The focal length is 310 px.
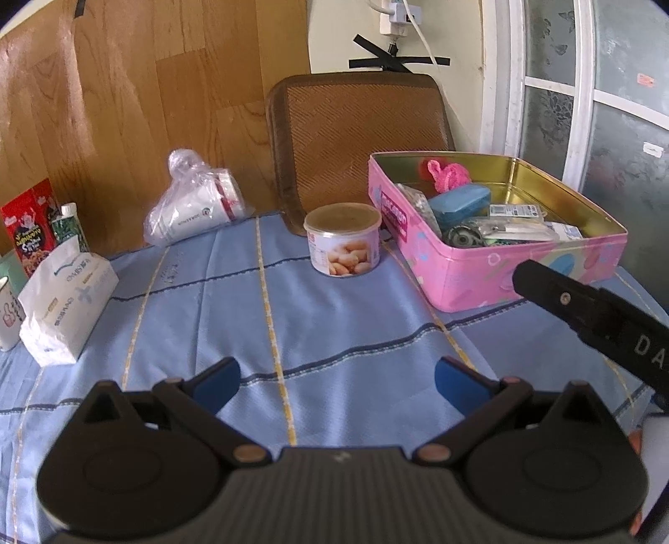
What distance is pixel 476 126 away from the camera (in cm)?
60.5

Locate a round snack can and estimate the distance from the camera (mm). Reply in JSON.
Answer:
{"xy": [343, 239], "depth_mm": 305}

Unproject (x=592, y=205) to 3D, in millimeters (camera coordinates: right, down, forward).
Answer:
(363, -118, 331)

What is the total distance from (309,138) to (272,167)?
0.086m

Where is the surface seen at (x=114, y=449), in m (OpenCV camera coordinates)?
(-0.049, 0.035, 0.046)

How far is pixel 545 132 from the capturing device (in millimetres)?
490

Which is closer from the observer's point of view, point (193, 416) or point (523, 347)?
point (193, 416)

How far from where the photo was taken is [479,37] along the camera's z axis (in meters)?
0.472

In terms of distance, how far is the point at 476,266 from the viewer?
24.8 centimetres

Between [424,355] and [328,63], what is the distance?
498 millimetres

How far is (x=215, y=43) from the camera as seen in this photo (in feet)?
1.161

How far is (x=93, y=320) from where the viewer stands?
279 millimetres

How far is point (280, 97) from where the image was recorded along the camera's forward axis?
43.4 centimetres

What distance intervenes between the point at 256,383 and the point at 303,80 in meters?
0.468

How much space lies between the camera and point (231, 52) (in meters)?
0.375

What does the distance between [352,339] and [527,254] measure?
178mm

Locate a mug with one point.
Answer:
[8, 314]

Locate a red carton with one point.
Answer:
(27, 234)

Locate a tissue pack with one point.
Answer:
[67, 301]

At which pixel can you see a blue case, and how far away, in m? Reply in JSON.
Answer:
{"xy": [458, 203], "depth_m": 0.385}

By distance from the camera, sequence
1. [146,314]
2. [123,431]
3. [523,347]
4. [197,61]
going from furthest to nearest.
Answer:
[197,61] > [146,314] > [523,347] > [123,431]

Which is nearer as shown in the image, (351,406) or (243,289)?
(351,406)

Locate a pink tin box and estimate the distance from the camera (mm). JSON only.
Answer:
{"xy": [481, 268], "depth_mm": 250}
